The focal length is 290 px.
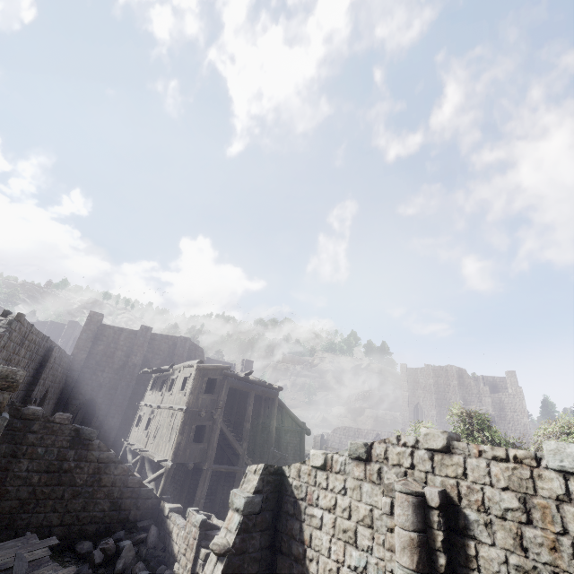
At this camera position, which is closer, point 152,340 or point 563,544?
point 563,544

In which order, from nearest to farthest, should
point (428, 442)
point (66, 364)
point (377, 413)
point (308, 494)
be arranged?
point (428, 442), point (308, 494), point (66, 364), point (377, 413)

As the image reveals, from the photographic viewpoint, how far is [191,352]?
33.4m

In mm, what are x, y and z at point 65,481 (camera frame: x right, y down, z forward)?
(-9852, 8653, 12789)

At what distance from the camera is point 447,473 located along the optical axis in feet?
20.6

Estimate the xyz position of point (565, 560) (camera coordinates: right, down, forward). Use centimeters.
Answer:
(451, 443, 465)

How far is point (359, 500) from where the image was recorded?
7441 millimetres

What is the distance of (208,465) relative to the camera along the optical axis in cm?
1719

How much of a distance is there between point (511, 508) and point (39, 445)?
16877 millimetres

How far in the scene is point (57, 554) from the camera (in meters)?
11.8

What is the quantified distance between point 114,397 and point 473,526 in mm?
31600

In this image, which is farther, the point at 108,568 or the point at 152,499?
the point at 152,499

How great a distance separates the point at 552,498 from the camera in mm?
5008

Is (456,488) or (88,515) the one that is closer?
(456,488)

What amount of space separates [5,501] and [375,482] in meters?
14.6

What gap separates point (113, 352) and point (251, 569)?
27441mm

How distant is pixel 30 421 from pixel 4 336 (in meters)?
3.95

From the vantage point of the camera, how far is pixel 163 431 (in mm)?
18375

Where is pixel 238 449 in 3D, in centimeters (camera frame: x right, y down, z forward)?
(-319, 1063, 1875)

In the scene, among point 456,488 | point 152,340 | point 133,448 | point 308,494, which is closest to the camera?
point 456,488

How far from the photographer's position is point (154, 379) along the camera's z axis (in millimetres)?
24094

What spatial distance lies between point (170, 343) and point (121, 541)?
2126cm

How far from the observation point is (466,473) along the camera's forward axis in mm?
6020
